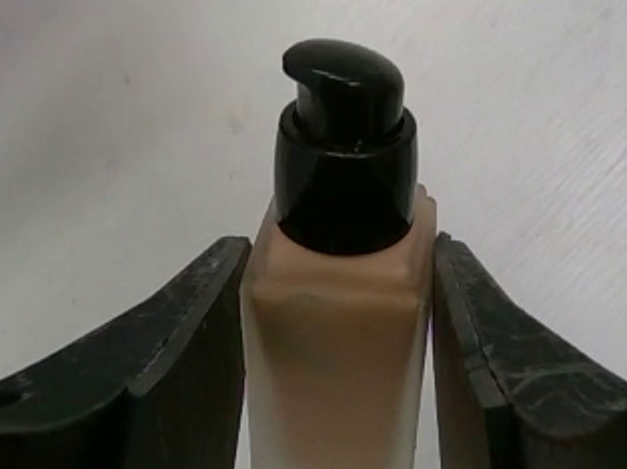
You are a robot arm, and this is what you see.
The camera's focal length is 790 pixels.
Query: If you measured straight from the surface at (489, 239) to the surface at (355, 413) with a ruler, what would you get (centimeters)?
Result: Approx. 16.7 cm
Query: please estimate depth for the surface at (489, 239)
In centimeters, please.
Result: Approx. 29.7 cm
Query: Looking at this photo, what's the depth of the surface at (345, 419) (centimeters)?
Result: Approx. 14.5 cm
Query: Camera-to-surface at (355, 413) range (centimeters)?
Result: Approx. 14.4 cm
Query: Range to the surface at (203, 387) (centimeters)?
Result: Approx. 10.5 cm
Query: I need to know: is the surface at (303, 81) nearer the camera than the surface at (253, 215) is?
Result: Yep
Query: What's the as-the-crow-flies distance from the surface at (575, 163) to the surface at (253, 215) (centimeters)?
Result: Approx. 12.4 cm
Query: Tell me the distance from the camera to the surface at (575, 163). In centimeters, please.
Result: Approx. 29.0 cm
